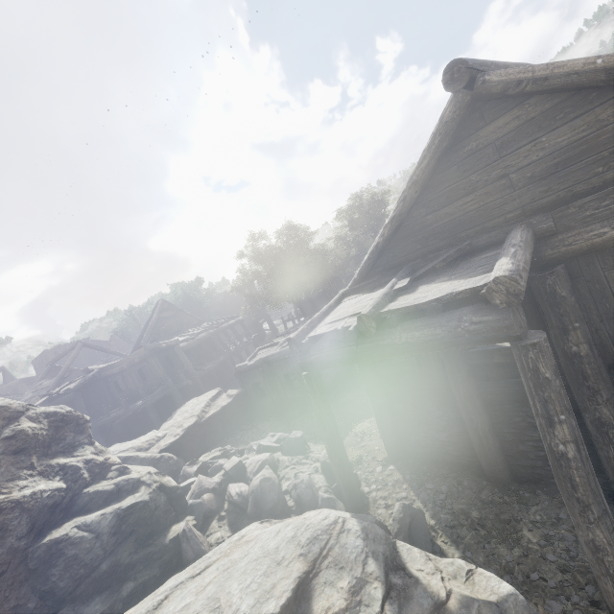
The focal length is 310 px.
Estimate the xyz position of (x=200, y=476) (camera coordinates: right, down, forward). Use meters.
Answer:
(-3.09, 4.94, 8.96)

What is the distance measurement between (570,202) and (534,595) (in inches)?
236

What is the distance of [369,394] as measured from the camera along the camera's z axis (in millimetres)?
8570

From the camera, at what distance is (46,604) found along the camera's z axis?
5.50 meters

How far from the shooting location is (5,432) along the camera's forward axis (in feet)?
21.0

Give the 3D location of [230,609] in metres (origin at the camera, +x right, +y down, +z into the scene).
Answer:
(-1.05, 4.17, 4.23)

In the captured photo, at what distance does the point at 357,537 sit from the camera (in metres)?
4.68

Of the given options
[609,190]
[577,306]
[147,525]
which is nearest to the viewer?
[609,190]

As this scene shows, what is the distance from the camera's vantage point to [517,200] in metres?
5.34

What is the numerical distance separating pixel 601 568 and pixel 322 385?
16.3 ft

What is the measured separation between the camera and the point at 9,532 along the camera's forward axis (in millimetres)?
5418

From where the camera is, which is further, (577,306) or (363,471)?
(363,471)

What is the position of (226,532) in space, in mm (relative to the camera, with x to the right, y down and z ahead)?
(-1940, 5471, 7434)

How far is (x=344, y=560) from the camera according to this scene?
14.6ft

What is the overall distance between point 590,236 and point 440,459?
597cm

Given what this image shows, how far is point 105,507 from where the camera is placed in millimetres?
6824

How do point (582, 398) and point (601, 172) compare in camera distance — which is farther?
point (582, 398)

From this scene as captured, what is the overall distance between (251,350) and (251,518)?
3494 cm

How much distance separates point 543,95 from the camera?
4.60 metres

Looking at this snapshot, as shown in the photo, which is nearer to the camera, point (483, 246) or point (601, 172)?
point (601, 172)

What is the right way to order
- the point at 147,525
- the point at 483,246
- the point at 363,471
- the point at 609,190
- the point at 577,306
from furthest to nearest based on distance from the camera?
1. the point at 363,471
2. the point at 147,525
3. the point at 483,246
4. the point at 577,306
5. the point at 609,190

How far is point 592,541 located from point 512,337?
2.75m

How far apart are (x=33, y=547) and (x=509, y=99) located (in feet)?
37.1
